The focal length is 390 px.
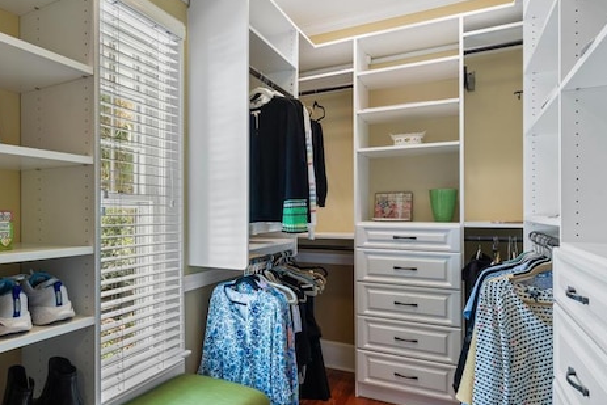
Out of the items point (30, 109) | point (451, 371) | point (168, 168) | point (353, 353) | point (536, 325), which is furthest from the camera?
point (353, 353)

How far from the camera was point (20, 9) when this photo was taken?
4.08 feet

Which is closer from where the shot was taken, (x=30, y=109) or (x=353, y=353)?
(x=30, y=109)

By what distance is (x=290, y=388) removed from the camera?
198 cm

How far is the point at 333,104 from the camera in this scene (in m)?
3.39

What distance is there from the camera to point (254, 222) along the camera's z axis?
2242mm

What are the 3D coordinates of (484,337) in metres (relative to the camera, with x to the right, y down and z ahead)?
(0.75, 0.57, 1.73)

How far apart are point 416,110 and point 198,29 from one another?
1564mm

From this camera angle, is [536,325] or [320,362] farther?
[320,362]

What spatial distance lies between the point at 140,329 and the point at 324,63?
2486mm

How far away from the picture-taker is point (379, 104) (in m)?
3.25

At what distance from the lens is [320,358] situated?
2.39 metres

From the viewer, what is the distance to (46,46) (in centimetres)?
123

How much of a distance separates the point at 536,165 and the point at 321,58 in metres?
1.75

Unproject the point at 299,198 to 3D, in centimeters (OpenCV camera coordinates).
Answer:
(-3, -2, 218)

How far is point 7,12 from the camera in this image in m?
1.24

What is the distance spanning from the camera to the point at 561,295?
4.37 feet

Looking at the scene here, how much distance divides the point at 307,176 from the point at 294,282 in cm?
68

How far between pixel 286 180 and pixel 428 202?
1.35m

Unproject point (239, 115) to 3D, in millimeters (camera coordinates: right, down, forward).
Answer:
(-343, -452, 2023)

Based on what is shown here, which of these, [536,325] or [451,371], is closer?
[536,325]

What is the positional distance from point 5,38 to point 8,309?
72 centimetres

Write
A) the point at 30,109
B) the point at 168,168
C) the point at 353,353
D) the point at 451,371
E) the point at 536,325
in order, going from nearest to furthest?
the point at 30,109, the point at 536,325, the point at 168,168, the point at 451,371, the point at 353,353
